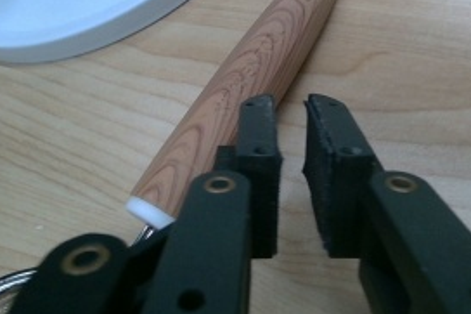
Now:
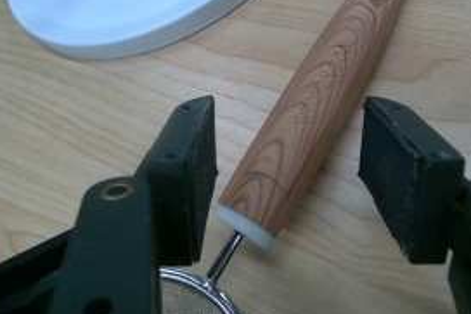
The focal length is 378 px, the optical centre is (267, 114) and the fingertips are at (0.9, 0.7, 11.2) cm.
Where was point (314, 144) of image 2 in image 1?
[236, 130]
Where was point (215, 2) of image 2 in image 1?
[150, 3]
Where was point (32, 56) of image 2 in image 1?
out of view
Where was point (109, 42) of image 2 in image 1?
[38, 43]
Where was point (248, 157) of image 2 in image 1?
[165, 146]
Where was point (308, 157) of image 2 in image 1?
[229, 143]
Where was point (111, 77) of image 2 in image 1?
[40, 80]
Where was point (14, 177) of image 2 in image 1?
out of view
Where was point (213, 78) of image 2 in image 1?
[146, 78]
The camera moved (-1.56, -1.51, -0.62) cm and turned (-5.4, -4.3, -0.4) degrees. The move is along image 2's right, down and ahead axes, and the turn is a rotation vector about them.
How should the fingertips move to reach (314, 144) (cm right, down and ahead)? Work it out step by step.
Match in image 1: (236, 130)
Lens distortion: small
With the camera's turn undone = (236, 130) rotated by (5.4, 4.3, 0.4) degrees = (264, 94)
Parallax in x = 264 - 314 = -50 px
Pixels from centre = 264 - 267 = -3 px
Depth = (focal length · move right - pixels from centre · move ahead) / parallax = (378 · (-1.56) - (-3) · (-0.62)) / (-50) = (-589.68 - 1.86) / (-50) = -591.54 / (-50) = 11.8 cm
Right of the camera = (x - centre x) · depth / focal length = (314 - 267) · 11.8 / 378 = 1.5 cm
Down from the camera = (y - centre y) · depth / focal length = (144 - 114) · 11.8 / 378 = 0.9 cm
From the fingertips = (right, down, depth) - fingertips = (1.5, 0.9, 11.8) - (0.9, 0.7, 11.2) = (0.6, 0.2, 0.6) cm
Would the fingertips close on that exact spot? yes
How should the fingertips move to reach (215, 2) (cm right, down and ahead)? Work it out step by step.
Match in image 1: (150, 3)
Lens distortion: small
With the camera's turn undone = (150, 3) rotated by (5.4, 4.3, 0.4) degrees = (178, -35)
Parallax in x = 178 - 215 = -37 px
Pixels from centre = 178 - 267 = -89 px
Depth = (focal length · move right - pixels from centre · move ahead) / parallax = (378 · (-1.56) - (-89) · (-0.62)) / (-37) = (-589.68 - 55.18) / (-37) = -644.86 / (-37) = 17.4 cm
Right of the camera = (x - centre x) · depth / focal length = (215 - 267) · 17.4 / 378 = -2.4 cm
Down from the camera = (y - centre y) · depth / focal length = (2 - 114) · 17.4 / 378 = -5.2 cm
From the fingertips = (right, down, depth) - fingertips = (-2.4, -5.2, 17.4) - (0.9, 0.7, 11.2) = (-3.3, -5.9, 6.2) cm
Would the fingertips close on that exact spot? no
